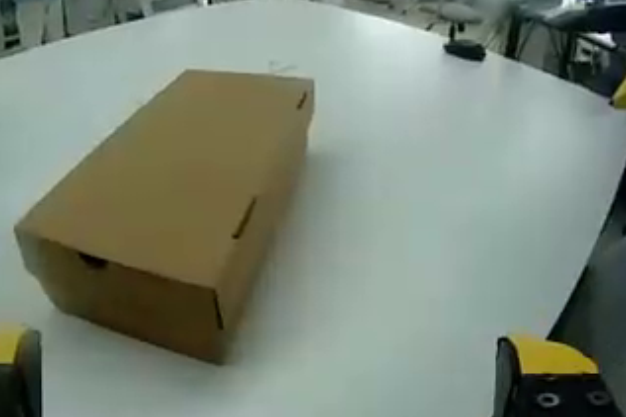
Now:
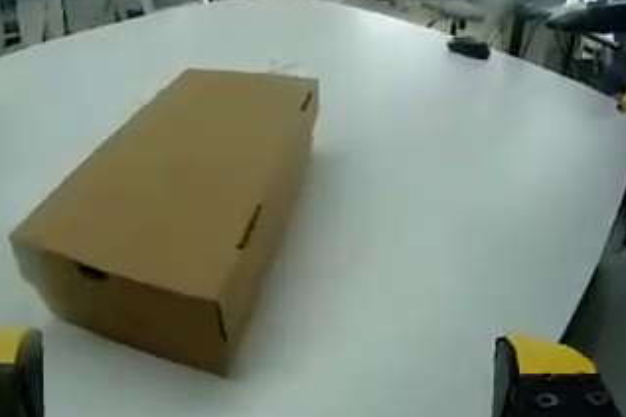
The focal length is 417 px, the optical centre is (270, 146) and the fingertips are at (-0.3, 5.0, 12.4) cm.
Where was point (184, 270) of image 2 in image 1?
[182, 259]
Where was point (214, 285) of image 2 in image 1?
[211, 273]
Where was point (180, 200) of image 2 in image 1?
[179, 193]
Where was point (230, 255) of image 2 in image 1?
[226, 244]
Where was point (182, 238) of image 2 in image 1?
[181, 228]
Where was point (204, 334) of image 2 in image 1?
[201, 325]
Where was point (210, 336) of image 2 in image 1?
[207, 327]
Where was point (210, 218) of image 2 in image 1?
[208, 210]
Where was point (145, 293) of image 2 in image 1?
[143, 280]
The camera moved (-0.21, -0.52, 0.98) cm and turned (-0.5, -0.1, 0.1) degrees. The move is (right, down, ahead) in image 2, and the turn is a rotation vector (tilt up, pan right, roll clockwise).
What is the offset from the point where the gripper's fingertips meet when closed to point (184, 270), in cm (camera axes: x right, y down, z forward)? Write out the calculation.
Match in image 1: (182, 259)
Lens distortion: small
With the camera's turn undone = (182, 259) rotated by (0.5, 0.1, -0.1) degrees = (183, 255)
Disparity in y = 255 - 270 = -15 px
Pixels from centre = 255 - 146 = 109 px
Depth = (focal length * move down - pixels from centre * move ahead) / disparity = (417 * (-0.52) - 109 * 0.98) / (-15) = (-216.84 - 106.82) / (-15) = -323.66 / (-15) = 21.6 cm
Right of the camera: about -4.7 cm
Down from the camera: about 6.7 cm
Offset = (right, down, depth) - fingertips = (-4.7, 6.7, 21.6) - (-0.3, 5.0, 12.4) = (-4.4, 1.7, 9.2) cm
Between the fingers? no
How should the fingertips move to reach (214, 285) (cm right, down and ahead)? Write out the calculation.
Match in image 1: (211, 273)
Lens distortion: small
With the camera's turn undone = (211, 273) rotated by (0.5, 0.1, -0.1) degrees = (212, 269)
Disparity in y = 269 - 285 = -16 px
Pixels from centre = 269 - 146 = 123 px
Depth = (focal length * move down - pixels from centre * move ahead) / disparity = (417 * (-0.52) - 123 * 0.98) / (-16) = (-216.84 - 120.54) / (-16) = -337.38 / (-16) = 21.1 cm
Right of the camera: about -3.0 cm
Down from the camera: about 7.4 cm
Offset = (right, down, depth) - fingertips = (-3.0, 7.4, 21.1) - (-0.3, 5.0, 12.4) = (-2.7, 2.4, 8.7) cm
Between the fingers? no
